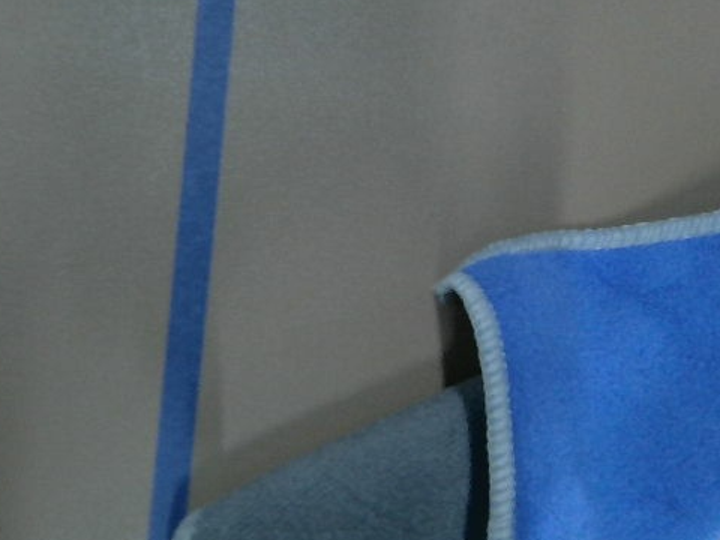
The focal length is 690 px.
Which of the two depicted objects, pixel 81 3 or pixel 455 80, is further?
pixel 455 80

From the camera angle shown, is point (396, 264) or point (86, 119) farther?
point (396, 264)

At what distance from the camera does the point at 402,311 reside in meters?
0.205

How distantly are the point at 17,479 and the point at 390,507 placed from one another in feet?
0.335

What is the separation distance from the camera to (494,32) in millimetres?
208

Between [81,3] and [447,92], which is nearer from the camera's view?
[81,3]

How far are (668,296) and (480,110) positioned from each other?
7.7 cm

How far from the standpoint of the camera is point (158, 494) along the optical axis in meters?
0.192

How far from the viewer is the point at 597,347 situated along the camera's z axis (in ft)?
0.655

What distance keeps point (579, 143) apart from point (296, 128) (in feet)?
0.284

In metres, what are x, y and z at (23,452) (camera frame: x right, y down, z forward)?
(-0.092, 0.050, 0.183)

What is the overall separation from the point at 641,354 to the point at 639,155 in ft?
0.203

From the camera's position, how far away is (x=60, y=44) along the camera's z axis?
0.181 metres

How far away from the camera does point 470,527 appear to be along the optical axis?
193mm

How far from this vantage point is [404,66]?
0.202 metres

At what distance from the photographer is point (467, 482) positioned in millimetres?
191

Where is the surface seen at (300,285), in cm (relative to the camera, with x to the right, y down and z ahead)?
(-1.7, 0.5, 19.8)

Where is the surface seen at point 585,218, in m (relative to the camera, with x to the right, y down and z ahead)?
(0.069, -0.016, 0.216)

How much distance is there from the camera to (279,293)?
197 millimetres

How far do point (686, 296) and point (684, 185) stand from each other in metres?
0.038
